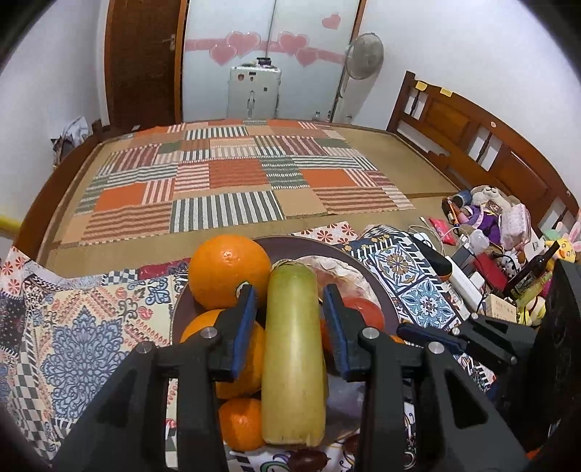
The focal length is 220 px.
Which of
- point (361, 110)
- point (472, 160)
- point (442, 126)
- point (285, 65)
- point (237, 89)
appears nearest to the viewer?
point (472, 160)

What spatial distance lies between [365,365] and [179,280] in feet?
0.66

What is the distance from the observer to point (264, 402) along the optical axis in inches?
3.40

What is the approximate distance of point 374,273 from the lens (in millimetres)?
251

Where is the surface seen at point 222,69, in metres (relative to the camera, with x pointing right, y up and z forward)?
(-0.573, 1.361, 1.411)

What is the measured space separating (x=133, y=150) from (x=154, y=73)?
1.70m

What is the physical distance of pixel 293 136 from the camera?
0.99m

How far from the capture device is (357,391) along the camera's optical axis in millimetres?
140

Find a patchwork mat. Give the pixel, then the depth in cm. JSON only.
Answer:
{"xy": [236, 181], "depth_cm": 65.6}

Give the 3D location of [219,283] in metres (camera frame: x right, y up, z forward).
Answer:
(-0.047, -0.032, 0.139)

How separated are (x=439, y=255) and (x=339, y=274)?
349 mm

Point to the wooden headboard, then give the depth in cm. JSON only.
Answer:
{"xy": [472, 138], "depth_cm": 87.1}

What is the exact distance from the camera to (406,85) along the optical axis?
116.6cm

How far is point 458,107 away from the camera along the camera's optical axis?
87.8 cm

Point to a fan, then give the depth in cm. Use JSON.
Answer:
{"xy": [363, 58], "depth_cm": 119.9}

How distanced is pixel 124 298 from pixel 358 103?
2.14m

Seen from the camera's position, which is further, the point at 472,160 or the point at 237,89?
the point at 237,89

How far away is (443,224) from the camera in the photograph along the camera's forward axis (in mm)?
695

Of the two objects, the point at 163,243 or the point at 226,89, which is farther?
the point at 226,89

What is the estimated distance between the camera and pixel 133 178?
1.973 feet
